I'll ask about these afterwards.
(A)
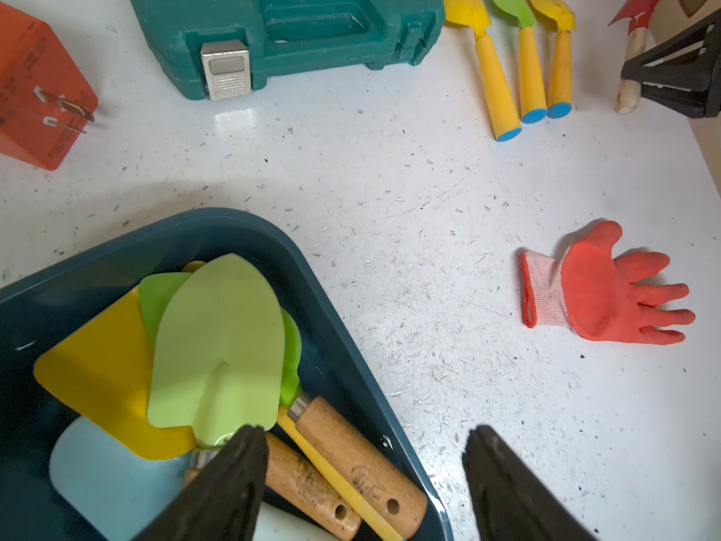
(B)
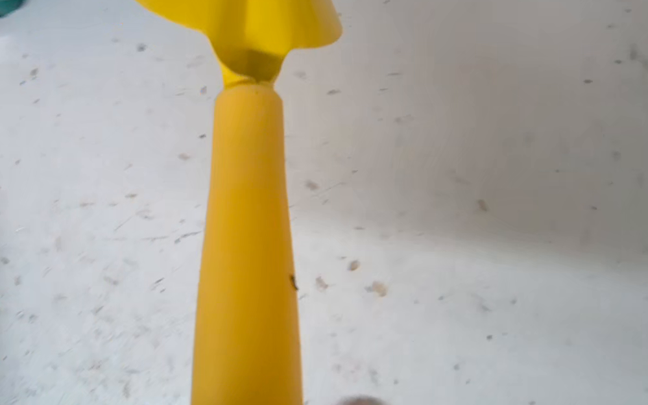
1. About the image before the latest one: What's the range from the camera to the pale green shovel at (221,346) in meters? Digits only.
0.18
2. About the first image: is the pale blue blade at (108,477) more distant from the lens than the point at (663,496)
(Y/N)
N
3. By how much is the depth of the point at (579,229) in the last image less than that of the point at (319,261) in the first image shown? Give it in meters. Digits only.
0.04
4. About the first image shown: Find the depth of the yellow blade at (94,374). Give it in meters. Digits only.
0.16
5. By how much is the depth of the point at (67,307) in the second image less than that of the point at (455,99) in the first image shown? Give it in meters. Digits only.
0.11
